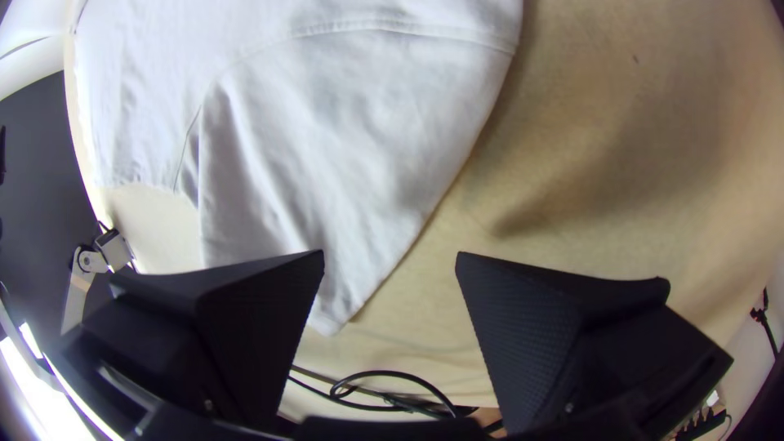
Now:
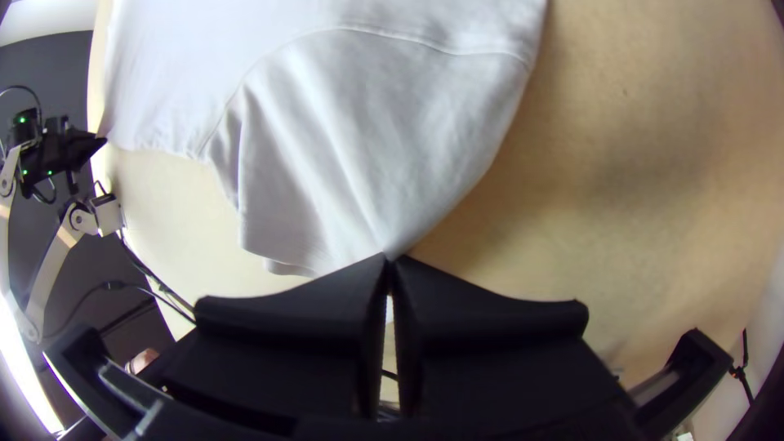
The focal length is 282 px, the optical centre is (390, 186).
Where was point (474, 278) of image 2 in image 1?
hidden
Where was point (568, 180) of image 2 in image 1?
[574, 171]
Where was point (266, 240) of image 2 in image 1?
hidden
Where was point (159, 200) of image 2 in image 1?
[156, 230]
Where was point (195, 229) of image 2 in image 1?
[194, 254]
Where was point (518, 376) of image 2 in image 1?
on the gripper
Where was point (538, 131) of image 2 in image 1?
[533, 117]
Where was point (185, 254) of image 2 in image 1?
hidden
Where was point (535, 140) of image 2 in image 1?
[530, 130]
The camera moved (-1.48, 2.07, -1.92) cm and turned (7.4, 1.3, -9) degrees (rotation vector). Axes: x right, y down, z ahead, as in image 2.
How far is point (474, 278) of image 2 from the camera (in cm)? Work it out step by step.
In image 1: hidden, so can't triangulate
Depth by eye ≈ 14.5 cm
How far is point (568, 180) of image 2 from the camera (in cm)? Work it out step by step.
In image 1: (574, 171)
Lens distortion: too large to triangulate
Depth by eye ≈ 11.6 cm
